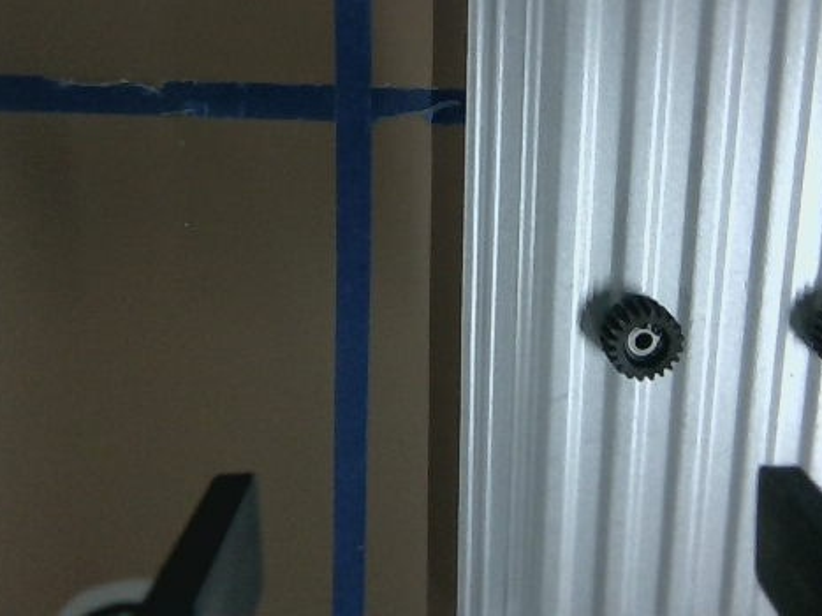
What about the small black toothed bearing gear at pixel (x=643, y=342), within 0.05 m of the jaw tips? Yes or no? no
